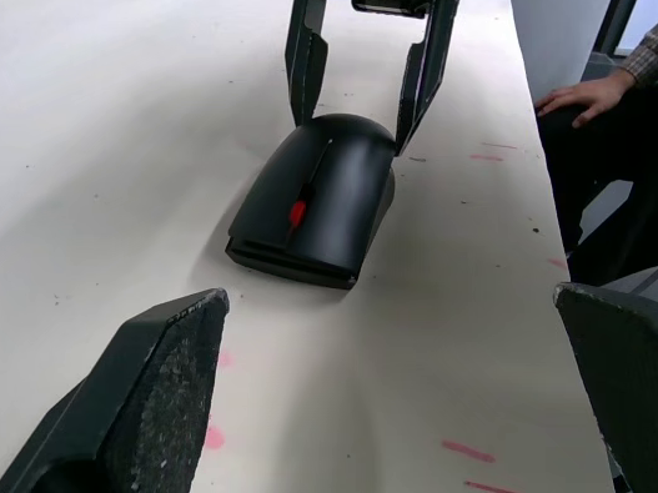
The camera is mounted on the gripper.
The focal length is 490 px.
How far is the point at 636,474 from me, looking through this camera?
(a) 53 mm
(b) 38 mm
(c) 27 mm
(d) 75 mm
d
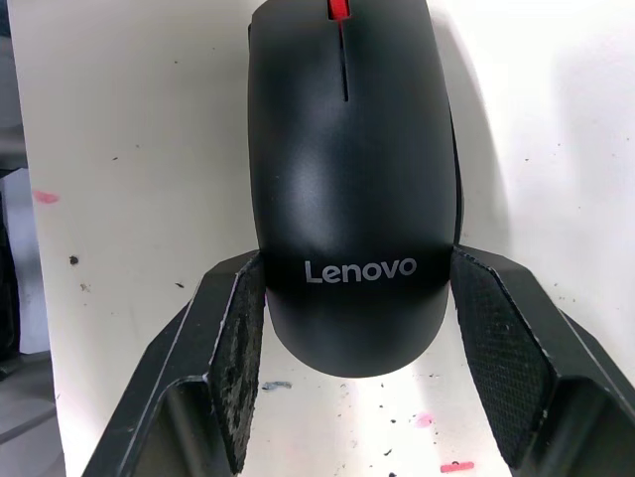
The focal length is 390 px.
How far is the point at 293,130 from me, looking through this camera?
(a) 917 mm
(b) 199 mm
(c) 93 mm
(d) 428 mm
c
